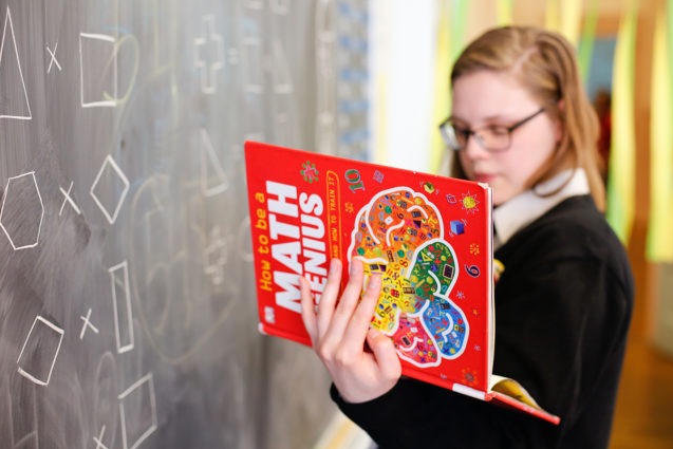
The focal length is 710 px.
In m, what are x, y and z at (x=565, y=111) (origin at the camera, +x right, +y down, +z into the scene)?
(0.34, -0.17, 1.07)

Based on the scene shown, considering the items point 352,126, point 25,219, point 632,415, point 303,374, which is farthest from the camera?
point 632,415

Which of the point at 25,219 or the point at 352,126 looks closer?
the point at 25,219

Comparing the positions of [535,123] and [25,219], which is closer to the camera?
[25,219]

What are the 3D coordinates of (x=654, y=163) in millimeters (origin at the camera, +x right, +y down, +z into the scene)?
(1641, -316, 3680)

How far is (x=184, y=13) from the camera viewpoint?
1.05 metres

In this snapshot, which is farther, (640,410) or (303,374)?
(640,410)

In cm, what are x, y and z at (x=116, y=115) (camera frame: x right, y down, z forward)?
(-27, -14, 89)

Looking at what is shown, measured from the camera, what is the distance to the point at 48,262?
30.2 inches

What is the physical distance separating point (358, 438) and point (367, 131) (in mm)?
926

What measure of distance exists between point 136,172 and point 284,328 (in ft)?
0.93

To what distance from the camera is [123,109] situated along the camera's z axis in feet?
2.95

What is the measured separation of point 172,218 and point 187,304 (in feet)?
0.49

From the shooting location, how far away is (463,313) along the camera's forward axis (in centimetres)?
75

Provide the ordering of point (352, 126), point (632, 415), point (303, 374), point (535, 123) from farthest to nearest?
1. point (632, 415)
2. point (352, 126)
3. point (303, 374)
4. point (535, 123)

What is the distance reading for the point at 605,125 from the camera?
423cm

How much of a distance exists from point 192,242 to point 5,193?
434 mm

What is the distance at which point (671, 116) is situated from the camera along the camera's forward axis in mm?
3620

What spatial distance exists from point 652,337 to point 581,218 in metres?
3.06

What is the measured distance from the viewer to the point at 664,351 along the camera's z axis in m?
3.56

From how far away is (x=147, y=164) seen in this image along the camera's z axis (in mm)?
967

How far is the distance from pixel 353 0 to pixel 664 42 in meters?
2.34

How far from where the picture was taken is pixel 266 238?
2.85ft
